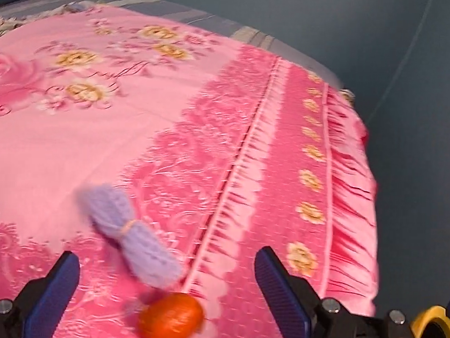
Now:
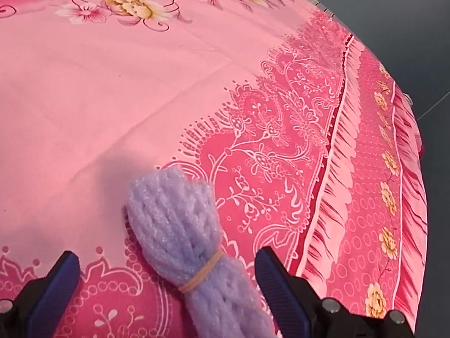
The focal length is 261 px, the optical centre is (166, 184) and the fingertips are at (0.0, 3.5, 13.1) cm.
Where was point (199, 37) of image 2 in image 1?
[133, 105]
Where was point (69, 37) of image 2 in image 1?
[48, 124]
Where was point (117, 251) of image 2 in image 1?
[87, 232]
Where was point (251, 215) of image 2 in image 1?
[168, 207]
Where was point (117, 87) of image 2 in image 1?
[81, 151]
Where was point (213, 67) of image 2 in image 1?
[142, 124]
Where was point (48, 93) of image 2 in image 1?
[42, 161]
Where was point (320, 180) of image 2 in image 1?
[227, 180]
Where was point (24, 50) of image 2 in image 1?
[23, 136]
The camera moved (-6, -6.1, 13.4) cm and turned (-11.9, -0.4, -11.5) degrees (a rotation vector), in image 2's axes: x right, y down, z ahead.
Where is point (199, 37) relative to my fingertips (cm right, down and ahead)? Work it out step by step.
Match in image 1: (133, 105)
Lens distortion: too large to triangulate
Depth by eye ≈ 28.3 cm
Right of the camera ≈ 4.0 cm
Down from the camera ≈ -18.2 cm
Offset = (right, down, depth) - fingertips = (4.0, -18.2, 28.3) - (0.0, 3.5, 13.1) = (4.0, -21.7, 15.2) cm
Between the fingers? no
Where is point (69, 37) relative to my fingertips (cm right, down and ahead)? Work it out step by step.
Match in image 1: (48, 124)
Lens distortion: too large to triangulate
Depth by eye ≈ 21.6 cm
Right of the camera ≈ -9.6 cm
Down from the camera ≈ -14.6 cm
Offset = (right, down, depth) - fingertips = (-9.6, -14.6, 21.6) - (0.0, 3.5, 13.1) = (-9.6, -18.1, 8.5) cm
Between the fingers? no
